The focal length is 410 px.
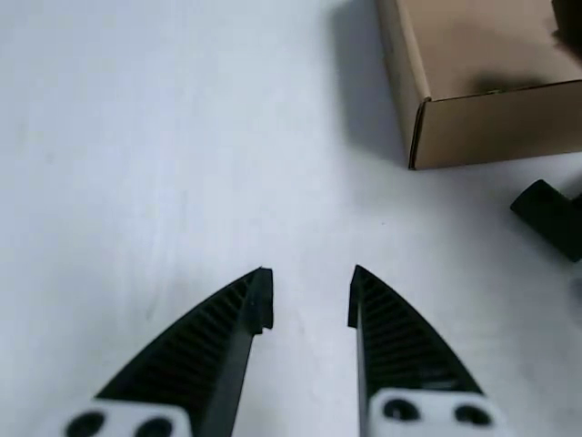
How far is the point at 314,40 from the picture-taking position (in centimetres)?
27.8

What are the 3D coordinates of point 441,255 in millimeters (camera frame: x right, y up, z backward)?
(70, -17, -190)

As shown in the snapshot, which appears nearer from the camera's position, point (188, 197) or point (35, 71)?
point (188, 197)

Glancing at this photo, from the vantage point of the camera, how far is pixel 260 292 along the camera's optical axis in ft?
0.41

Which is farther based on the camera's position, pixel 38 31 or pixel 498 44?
pixel 38 31

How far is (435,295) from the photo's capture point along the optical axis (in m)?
0.18

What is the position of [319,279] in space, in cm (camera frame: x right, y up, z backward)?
(1.3, -2.9, -19.3)

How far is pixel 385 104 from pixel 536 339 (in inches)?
5.60

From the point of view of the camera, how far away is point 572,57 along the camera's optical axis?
238mm

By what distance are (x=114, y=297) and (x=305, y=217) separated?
0.10m

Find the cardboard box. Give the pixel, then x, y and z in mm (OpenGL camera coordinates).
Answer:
(491, 127), at (90, 40, -184)

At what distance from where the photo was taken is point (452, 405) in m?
0.07

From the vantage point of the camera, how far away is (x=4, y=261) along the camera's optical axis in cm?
22.5

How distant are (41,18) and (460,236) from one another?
0.38 meters

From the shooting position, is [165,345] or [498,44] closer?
[165,345]

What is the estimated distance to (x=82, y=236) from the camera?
0.23 metres

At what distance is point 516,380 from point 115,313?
0.585 ft

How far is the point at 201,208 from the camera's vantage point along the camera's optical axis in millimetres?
222
